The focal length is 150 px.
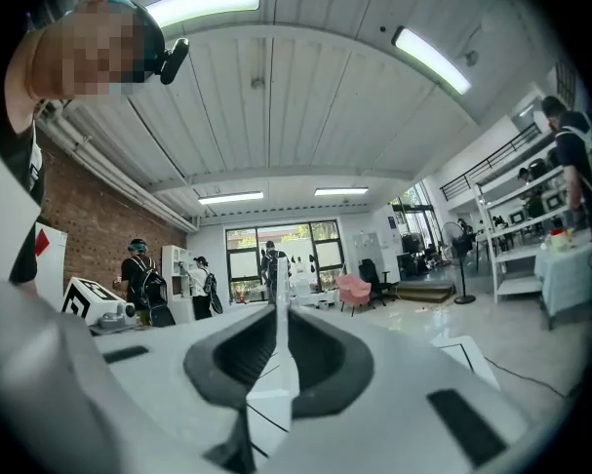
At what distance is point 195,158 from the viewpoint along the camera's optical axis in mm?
1812

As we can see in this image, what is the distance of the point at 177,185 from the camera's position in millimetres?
2077

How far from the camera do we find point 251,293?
12.123 feet

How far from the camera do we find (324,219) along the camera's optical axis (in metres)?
4.45

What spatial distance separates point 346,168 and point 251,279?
3.53m

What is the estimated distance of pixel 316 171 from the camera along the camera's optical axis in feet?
8.40

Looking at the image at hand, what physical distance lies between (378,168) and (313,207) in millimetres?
2092

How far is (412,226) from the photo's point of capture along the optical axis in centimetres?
416.9

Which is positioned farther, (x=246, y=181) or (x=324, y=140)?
(x=246, y=181)

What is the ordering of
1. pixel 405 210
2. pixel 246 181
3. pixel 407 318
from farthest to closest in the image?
pixel 405 210
pixel 246 181
pixel 407 318

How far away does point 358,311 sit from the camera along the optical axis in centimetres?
280.5

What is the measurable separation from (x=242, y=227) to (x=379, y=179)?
3.74 metres

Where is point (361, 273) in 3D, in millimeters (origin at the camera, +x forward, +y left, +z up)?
(3501, -1639, -915)

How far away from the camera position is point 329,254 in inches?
168.40

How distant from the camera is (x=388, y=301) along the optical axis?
2.88 metres

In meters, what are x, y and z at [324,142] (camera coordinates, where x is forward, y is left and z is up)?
(2.014, -0.445, 1.434)

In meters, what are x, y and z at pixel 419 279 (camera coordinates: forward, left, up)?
(3.045, -3.101, -1.058)

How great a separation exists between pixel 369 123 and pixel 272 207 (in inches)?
115.32

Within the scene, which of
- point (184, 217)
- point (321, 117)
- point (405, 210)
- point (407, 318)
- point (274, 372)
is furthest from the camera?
point (405, 210)

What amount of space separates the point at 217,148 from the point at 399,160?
333.8 centimetres

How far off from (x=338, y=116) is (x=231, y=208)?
311.9 cm

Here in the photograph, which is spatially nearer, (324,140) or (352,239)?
(324,140)

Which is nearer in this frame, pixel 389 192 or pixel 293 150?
pixel 293 150
